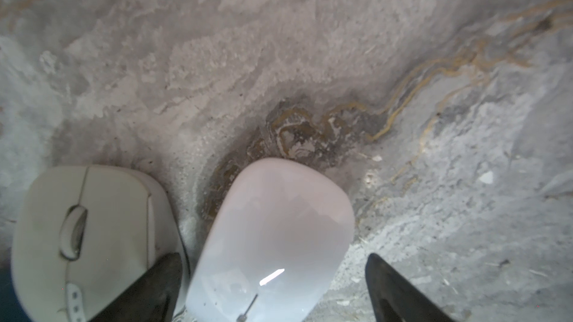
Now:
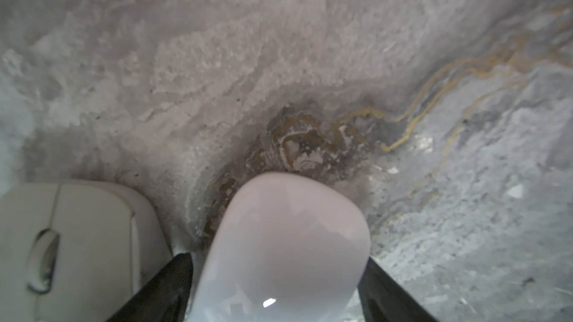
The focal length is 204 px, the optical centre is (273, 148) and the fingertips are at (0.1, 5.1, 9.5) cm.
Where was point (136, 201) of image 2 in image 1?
[151, 184]
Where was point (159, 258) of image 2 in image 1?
[170, 237]
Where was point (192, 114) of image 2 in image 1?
[200, 107]
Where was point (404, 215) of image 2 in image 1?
[388, 199]
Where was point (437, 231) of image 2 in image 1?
[418, 214]
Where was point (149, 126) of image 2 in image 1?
[163, 118]
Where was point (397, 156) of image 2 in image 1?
[380, 145]
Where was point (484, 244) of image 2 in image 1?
[461, 227]
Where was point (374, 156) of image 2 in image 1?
[360, 145]
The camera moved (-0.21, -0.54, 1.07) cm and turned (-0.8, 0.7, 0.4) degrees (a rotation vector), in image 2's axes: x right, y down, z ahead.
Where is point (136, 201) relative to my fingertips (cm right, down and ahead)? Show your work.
Same point in image 1: (151, 184)
Lens distortion: small
With the camera's turn undone = (151, 184) rotated by (0.8, -0.7, -0.4) degrees = (148, 182)
Parallax in y = 182 - 201 = -19 px
Pixels from centre = 182 - 148 = 34 px
Depth = (focal length × move down - pixels from centre × move ahead) / parallax = (204 × (-0.54) - 34 × 1.07) / (-19) = (-110.16 - 36.38) / (-19) = -146.54 / (-19) = 7.7 cm
Right of the camera = (x - centre x) × depth / focal length = (136 - 273) × 7.7 / 204 = -5.2 cm
Down from the camera = (y - centre y) × depth / focal length = (201 - 148) × 7.7 / 204 = 2.0 cm
From the fingertips = (right, down, depth) - fingertips = (-5.2, 2.0, 7.7) - (0.1, 5.1, 9.5) = (-5.3, -3.1, -1.8) cm
Would the fingertips close on that exact spot? no
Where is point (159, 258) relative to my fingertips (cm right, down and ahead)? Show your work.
Same point in image 1: (170, 237)
Lens distortion: small
With the camera's turn undone = (170, 237) rotated by (0.8, -0.7, -0.4) degrees = (168, 235)
Parallax in y = 235 - 258 = -23 px
Pixels from centre = 235 - 148 = 87 px
Depth = (focal length × move down - pixels from centre × move ahead) / parallax = (204 × (-0.54) - 87 × 1.07) / (-23) = (-110.16 - 93.09) / (-23) = -203.25 / (-23) = 8.8 cm
Right of the camera ≈ -4.9 cm
Down from the camera ≈ 4.5 cm
From the fingertips = (right, down, depth) - fingertips = (-4.9, 4.5, 8.8) - (0.1, 5.1, 9.5) = (-5.0, -0.6, -0.7) cm
Would the fingertips close on that exact spot? no
